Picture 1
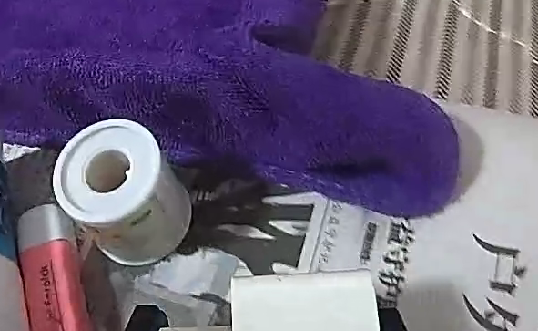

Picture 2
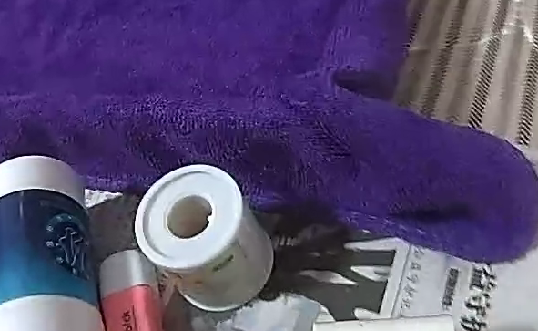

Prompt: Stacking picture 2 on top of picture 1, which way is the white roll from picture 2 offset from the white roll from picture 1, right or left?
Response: right

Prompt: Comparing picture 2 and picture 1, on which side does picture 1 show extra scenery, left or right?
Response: right

